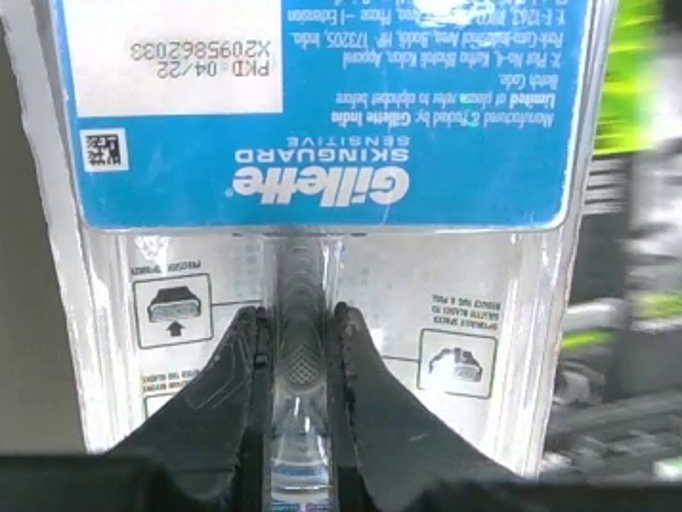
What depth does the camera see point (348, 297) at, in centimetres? 14.5 cm or so.
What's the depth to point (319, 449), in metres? Roughly 0.151 m.
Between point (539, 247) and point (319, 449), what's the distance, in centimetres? About 5.9 cm, straight-line.
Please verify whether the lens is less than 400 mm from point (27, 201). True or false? true
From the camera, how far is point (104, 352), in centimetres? Roughly 14.8 cm from the viewpoint.
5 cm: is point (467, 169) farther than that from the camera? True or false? true
